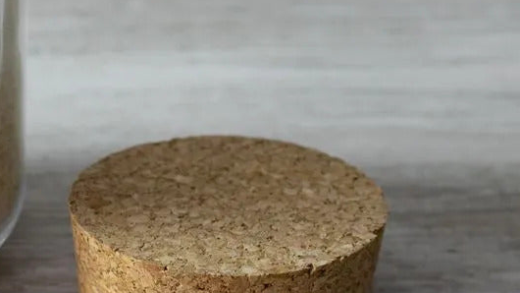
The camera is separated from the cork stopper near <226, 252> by 387 mm.
